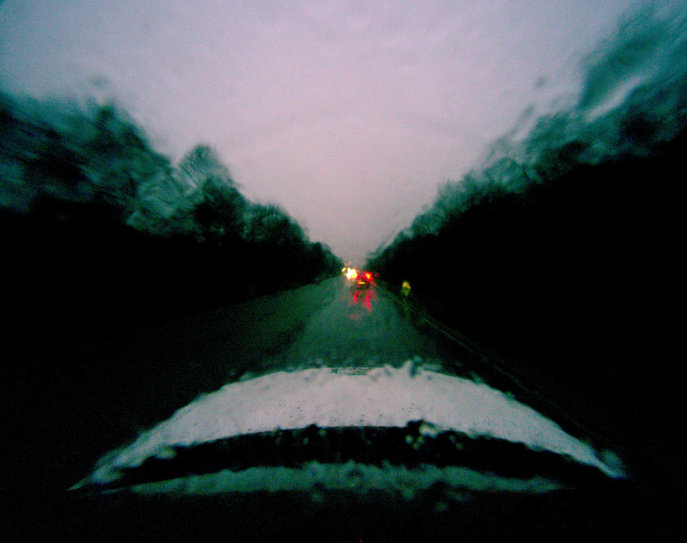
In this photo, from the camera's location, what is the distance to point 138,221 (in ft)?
40.7

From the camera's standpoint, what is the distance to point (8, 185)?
23.5ft

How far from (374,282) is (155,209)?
16.2 meters

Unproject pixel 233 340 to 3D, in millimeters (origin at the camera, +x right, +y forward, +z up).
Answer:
(-2643, 5919, -1590)

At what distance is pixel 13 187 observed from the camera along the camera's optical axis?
285 inches

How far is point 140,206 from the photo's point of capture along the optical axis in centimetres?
1332

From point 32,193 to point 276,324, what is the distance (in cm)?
848

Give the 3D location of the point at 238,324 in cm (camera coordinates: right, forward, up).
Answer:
(-309, 723, -152)

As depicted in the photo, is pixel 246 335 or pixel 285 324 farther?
pixel 285 324

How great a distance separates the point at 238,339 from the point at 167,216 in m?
13.4

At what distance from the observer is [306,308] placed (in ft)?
34.6

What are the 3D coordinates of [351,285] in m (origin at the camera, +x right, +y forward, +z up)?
(0.26, 22.93, -1.37)

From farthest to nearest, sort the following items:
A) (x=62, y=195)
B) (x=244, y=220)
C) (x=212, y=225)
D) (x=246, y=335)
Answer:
(x=244, y=220), (x=212, y=225), (x=62, y=195), (x=246, y=335)

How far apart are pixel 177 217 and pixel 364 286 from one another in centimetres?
1466

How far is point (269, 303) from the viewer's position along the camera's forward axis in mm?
12109

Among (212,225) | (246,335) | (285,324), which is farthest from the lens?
(212,225)

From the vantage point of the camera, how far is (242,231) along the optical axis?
2514cm

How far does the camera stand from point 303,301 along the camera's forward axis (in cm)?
1271

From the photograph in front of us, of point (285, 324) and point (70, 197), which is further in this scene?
point (70, 197)

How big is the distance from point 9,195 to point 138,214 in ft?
21.4

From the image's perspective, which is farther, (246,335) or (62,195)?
(62,195)

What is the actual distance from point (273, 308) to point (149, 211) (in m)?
8.41

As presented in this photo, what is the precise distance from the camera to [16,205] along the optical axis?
309 inches
